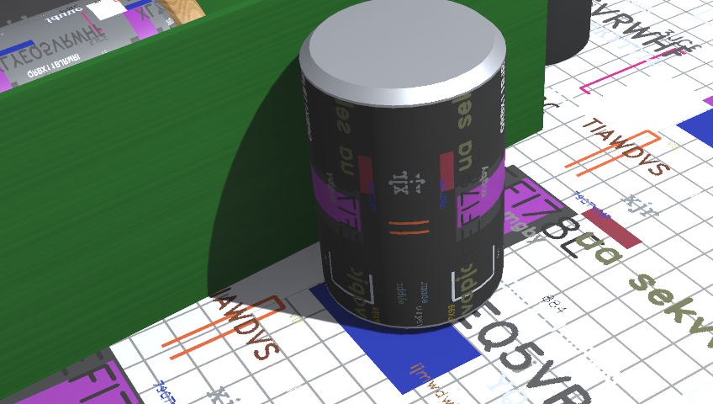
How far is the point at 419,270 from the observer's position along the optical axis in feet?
1.378

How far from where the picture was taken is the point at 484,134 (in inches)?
15.66

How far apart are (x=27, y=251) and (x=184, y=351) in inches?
2.96

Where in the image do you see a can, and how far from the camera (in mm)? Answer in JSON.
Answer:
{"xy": [408, 158], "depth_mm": 389}

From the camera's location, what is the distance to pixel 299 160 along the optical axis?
0.461 metres

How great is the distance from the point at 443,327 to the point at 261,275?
8.3 centimetres

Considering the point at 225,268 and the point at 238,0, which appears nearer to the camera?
the point at 225,268

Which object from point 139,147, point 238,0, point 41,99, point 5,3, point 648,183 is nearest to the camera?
point 41,99

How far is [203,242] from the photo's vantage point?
451 millimetres

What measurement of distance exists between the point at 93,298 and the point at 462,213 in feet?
0.472

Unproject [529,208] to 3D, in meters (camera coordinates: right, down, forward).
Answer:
(0.076, 0.003, 0.499)

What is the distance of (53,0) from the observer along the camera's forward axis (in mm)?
577

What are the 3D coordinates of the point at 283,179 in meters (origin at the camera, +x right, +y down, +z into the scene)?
(-0.030, -0.009, 0.461)

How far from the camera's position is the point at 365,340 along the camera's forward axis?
440 millimetres

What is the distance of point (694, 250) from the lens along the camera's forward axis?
18.47 inches

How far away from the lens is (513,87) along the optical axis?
20.43 inches

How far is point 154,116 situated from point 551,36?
252mm

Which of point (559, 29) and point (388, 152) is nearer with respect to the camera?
point (388, 152)
